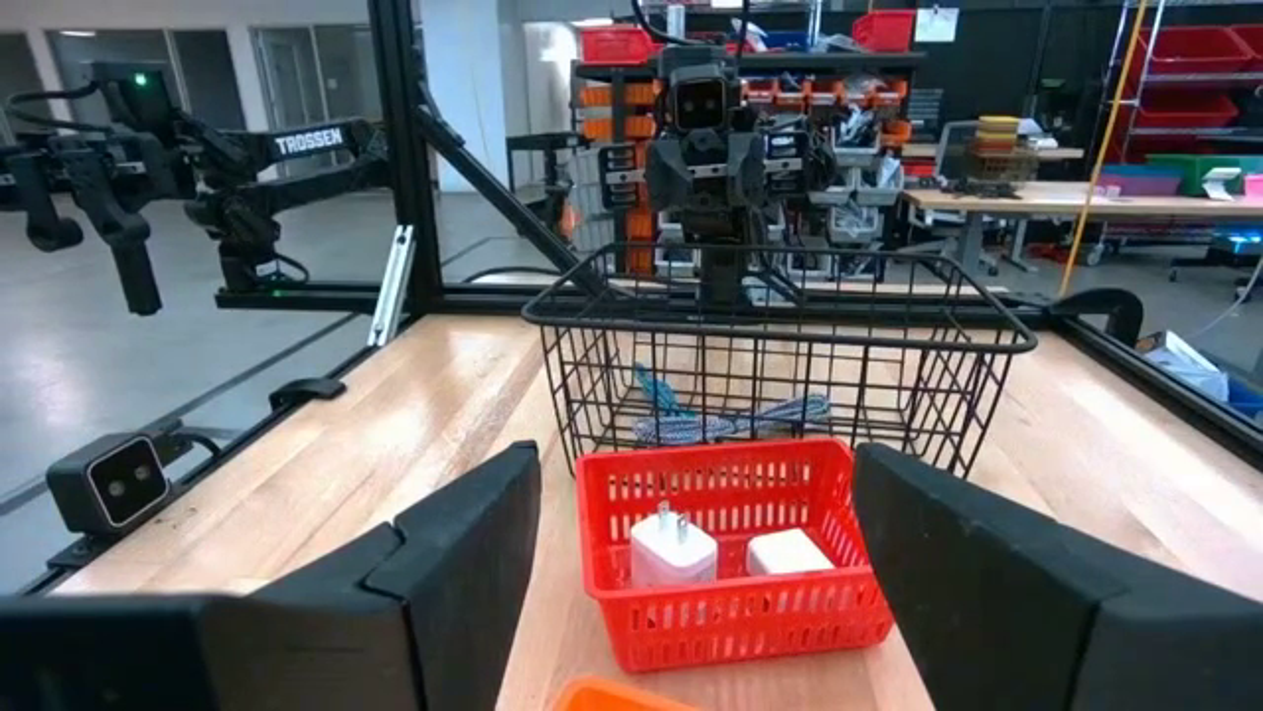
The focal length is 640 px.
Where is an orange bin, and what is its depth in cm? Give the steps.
Location: (752, 490)
Endpoints: (721, 444), (745, 658)
Size in the image = √((745 - 721)² + (658 - 444)²) = 215 px
Physical size ≈ 11.4 cm
Depth = focal length · physical size / size in the image = 640 · 11.4 / 215 = 33.9 cm
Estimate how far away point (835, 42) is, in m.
2.13
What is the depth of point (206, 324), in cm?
314.8
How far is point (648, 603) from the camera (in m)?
0.26
